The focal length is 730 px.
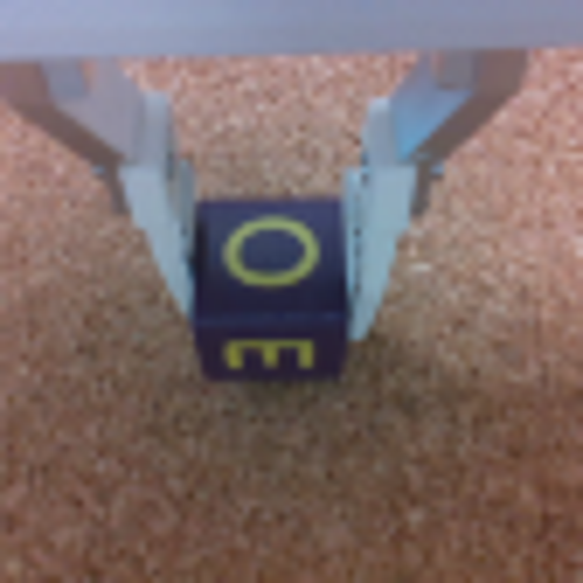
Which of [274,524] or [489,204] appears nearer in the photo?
[274,524]

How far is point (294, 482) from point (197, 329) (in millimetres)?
46

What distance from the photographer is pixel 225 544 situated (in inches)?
6.91

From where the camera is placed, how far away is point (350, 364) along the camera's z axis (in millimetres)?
194

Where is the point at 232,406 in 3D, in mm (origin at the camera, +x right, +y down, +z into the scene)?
(-17, 30, 193)

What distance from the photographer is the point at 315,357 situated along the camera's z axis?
0.185 metres

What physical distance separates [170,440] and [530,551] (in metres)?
0.091

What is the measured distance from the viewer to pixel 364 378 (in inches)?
7.55

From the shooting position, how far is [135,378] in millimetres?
200

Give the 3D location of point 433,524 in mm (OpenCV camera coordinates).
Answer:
(32, 54, 172)

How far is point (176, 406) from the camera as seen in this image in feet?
0.640

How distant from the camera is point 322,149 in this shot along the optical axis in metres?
0.231

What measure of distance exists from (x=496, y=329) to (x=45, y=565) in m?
0.128

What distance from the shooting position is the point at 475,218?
0.212m

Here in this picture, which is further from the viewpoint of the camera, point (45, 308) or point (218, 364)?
point (45, 308)

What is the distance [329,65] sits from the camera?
0.248m

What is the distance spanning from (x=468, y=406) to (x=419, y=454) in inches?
0.70

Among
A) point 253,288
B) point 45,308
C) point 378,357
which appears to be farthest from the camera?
point 45,308

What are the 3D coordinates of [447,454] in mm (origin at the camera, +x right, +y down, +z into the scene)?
(36, 40, 179)

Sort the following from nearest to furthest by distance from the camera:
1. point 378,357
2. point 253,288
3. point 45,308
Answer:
point 253,288 < point 378,357 < point 45,308

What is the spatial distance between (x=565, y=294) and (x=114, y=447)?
0.413 feet

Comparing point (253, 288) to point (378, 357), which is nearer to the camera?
point (253, 288)

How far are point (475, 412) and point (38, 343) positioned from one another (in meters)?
0.122
